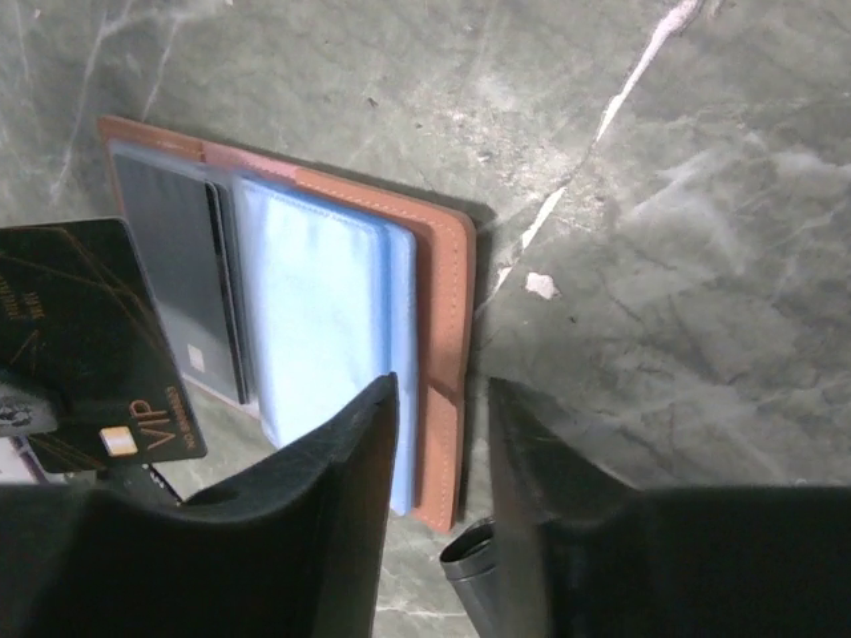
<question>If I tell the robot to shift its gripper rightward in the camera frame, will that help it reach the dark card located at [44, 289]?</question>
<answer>no</answer>
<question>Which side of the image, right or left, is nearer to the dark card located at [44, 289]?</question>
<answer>left</answer>
